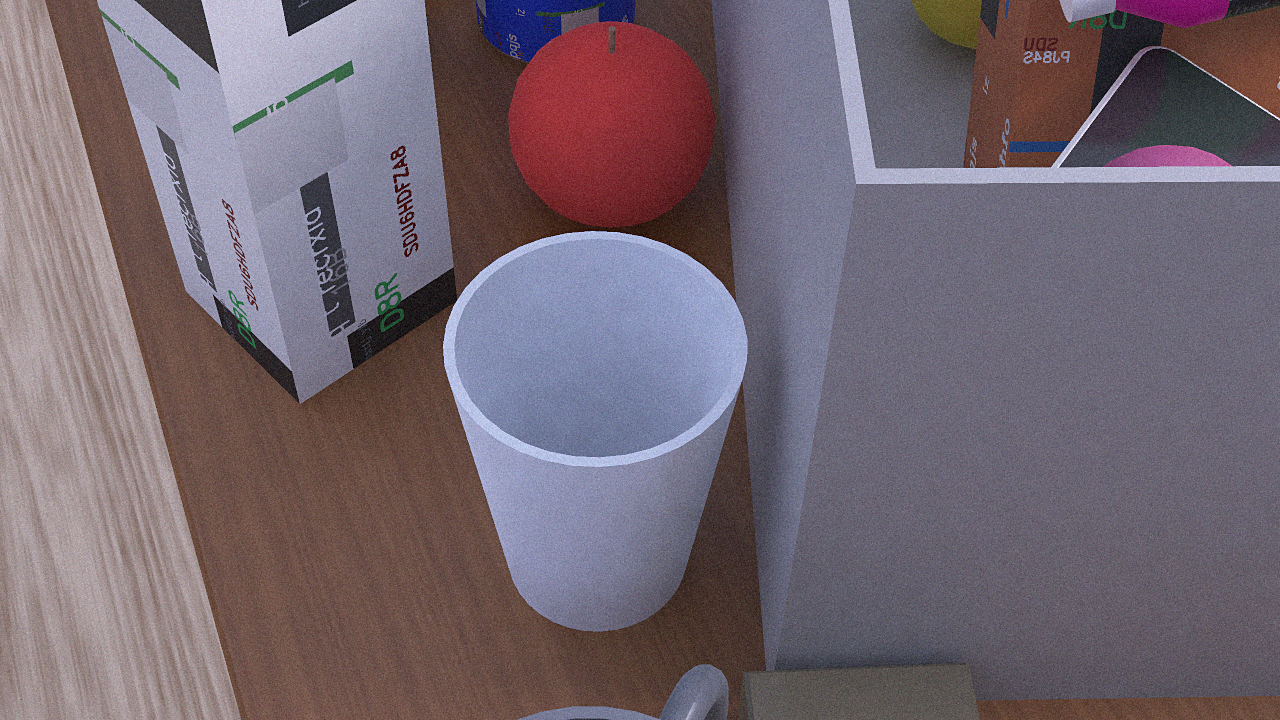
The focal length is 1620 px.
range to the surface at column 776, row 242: 18.0 inches
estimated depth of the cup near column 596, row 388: 19.9 inches
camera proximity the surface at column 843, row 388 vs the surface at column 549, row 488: the surface at column 843, row 388
